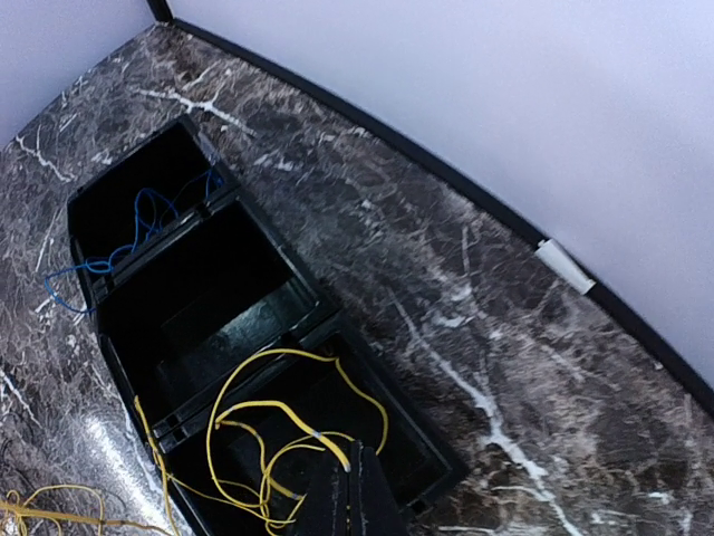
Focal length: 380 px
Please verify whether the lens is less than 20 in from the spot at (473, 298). yes
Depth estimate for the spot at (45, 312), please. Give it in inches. 13.0 in
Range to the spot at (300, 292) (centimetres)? 28.3 cm
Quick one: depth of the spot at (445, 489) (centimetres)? 17.5 cm
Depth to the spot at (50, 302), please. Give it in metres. 0.335 m
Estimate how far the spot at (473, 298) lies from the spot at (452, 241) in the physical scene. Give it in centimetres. 5.4 cm
